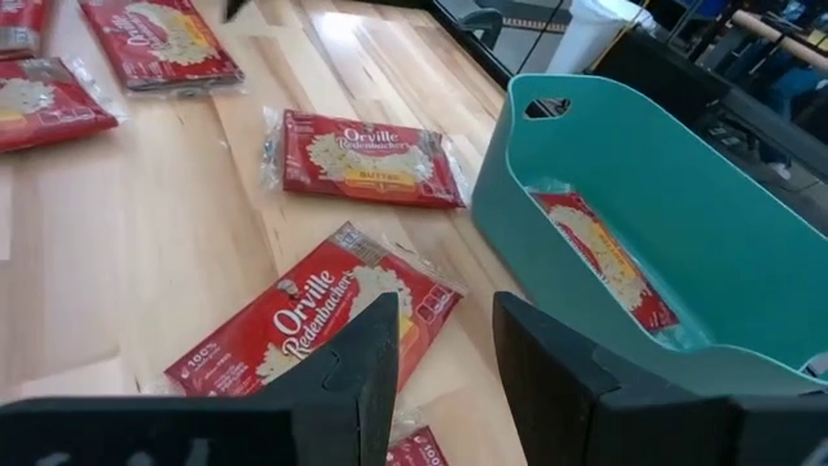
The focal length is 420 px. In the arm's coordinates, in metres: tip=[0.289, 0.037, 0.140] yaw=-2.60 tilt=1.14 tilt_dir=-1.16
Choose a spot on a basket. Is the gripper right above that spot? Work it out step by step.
Basket: pixel (647, 220)
Where the gripper would land: below the picture
Error right in the picture: about 0.259 m
Error up in the picture: about 0.223 m
Picture right, in the arm's axes = (cos(yaw), sin(yaw)) = (cos(-2.60), sin(-2.60)) = (-0.857, -0.516)
Picture up, in the arm's axes = (-sin(yaw), cos(yaw)) = (0.516, -0.857)
Move = error right * picture right + error up * picture up = 0.259 * (-0.857, -0.516) + 0.223 * (0.516, -0.857) = (-0.107, -0.325) m
Target = tip + move = (0.289, 0.037) + (-0.107, -0.325) = (0.182, -0.288) m
Length of the move = sqrt((-0.107)^2 + (-0.325)^2) = 0.342 m
Lined up (within 0.02 m)? 0.342 >= 0.02, so no
